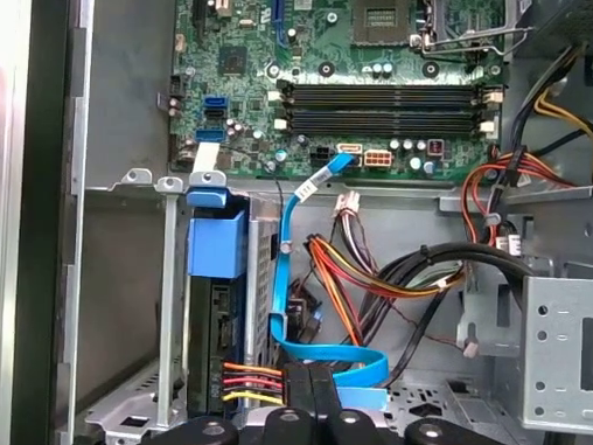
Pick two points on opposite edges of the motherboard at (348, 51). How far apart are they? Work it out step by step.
Real size: about 23.8 cm
Edges: (175, 51), (503, 51)
Size in the image = 503 - 175 = 328 px
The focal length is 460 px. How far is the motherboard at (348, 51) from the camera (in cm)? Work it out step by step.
Distance from the camera = focal length * real size / size in the image = 460 * 23.8 / 328 = 33.4 cm
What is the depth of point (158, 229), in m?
0.361
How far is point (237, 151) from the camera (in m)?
0.350
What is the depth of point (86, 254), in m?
0.255
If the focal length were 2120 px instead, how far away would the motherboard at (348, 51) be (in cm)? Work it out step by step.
Distance from the camera = focal length * real size / size in the image = 2120 * 23.8 / 328 = 153.8 cm
